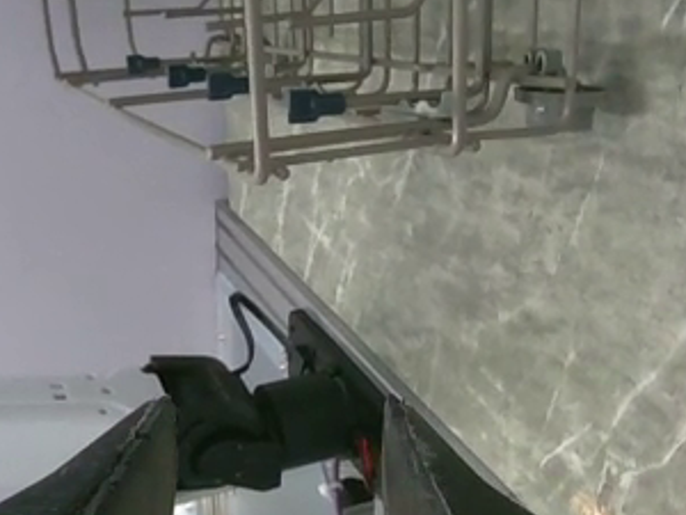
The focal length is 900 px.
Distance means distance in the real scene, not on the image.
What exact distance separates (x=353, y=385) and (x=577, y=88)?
0.299 metres

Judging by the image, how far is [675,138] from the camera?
0.340 meters

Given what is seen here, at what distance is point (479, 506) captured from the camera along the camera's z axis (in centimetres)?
9.6

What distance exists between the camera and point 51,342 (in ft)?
2.732

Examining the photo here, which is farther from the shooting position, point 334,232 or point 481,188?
point 334,232

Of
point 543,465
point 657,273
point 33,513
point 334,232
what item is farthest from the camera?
point 334,232

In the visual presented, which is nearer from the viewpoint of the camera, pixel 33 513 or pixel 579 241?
pixel 33 513

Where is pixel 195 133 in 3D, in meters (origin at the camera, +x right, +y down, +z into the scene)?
(-0.133, -0.110, 0.810)

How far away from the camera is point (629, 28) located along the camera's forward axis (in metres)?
0.353

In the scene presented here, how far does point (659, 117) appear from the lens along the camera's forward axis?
0.346m

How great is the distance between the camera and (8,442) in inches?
19.49

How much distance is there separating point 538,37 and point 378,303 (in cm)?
23.1

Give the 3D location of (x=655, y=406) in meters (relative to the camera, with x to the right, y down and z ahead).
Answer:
(0.128, 0.061, 0.370)

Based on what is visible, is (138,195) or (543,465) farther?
(138,195)

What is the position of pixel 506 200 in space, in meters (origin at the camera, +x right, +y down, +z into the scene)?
(0.079, -0.027, 0.442)

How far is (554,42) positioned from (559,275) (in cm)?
10.2

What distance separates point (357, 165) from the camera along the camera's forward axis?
583 millimetres

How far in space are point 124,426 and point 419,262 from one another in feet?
1.348

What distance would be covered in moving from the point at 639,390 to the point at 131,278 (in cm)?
56.9

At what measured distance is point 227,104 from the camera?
0.801m

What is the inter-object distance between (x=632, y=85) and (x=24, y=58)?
527 mm

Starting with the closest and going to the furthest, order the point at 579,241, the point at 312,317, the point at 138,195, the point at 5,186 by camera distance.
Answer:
the point at 579,241
the point at 312,317
the point at 5,186
the point at 138,195

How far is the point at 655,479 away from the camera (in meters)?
0.376
